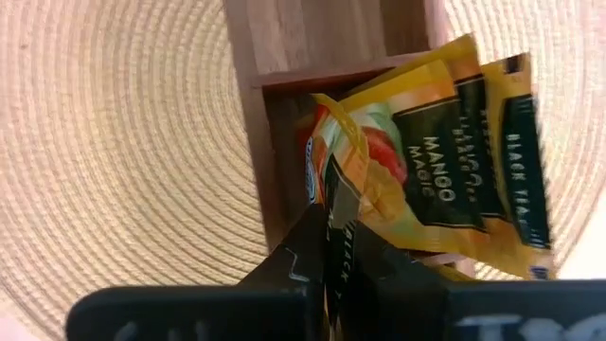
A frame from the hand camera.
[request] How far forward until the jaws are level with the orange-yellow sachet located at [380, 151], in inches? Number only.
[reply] 0.5
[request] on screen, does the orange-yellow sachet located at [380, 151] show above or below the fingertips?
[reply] above
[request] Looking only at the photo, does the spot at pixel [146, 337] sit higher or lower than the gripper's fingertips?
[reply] lower
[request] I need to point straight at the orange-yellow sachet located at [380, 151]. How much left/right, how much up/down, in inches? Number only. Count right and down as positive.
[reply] (+0.7, -0.9)
